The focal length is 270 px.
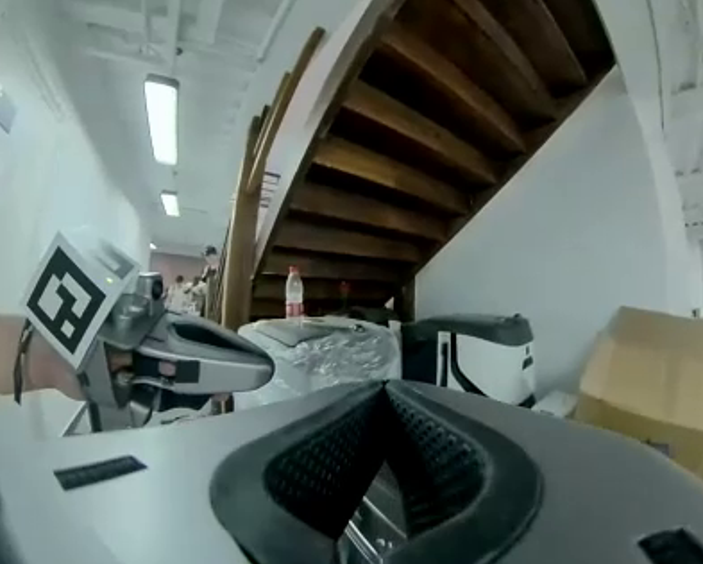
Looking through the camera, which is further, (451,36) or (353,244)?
(353,244)

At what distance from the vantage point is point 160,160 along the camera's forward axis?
1.876m

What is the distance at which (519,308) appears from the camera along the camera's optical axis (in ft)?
4.704

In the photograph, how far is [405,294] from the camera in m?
2.212

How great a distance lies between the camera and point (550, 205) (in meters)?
1.243

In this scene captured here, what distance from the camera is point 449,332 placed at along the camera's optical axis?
1281 millimetres

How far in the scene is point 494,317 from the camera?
1276 millimetres

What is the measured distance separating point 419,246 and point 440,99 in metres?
1.101

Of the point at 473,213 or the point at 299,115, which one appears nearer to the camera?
the point at 299,115

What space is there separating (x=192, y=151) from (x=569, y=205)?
3121mm

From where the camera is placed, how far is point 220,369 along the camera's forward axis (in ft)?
0.641

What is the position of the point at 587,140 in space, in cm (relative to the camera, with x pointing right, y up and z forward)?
(128.8, 75.3, 101.6)

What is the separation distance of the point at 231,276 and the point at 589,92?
2.314 m

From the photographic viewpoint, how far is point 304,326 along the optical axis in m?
0.981

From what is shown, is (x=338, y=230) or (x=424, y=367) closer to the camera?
(x=424, y=367)

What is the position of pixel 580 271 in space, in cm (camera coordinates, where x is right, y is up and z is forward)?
(121.0, 2.2, 114.0)

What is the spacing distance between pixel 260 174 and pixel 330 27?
88.2 cm

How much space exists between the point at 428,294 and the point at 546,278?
0.898 metres

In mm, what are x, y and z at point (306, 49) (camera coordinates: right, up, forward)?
(-239, 1027, 959)

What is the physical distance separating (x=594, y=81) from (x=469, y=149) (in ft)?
2.807

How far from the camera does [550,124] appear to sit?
1132 mm
